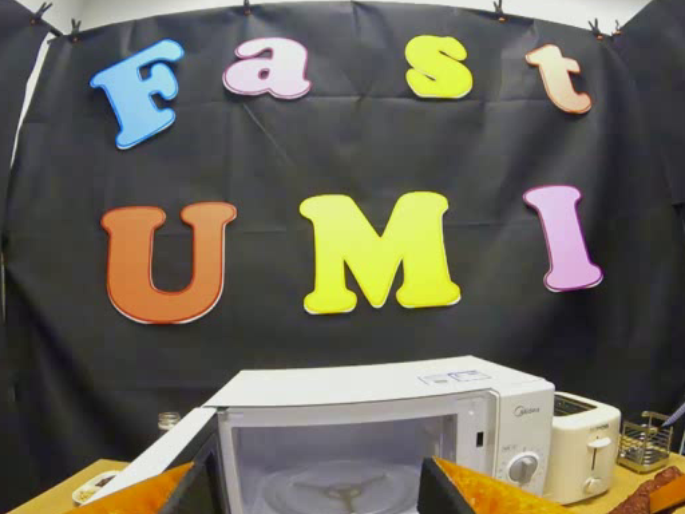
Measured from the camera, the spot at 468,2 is 114.9 cm away.
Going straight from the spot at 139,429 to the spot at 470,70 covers 128.4 cm.
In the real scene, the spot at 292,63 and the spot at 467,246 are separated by 67.2 cm, point to point.
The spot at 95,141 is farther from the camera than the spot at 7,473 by 29.8 cm.
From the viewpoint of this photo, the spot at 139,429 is 74.6 cm away.
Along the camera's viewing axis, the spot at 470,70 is 103.9 cm out.
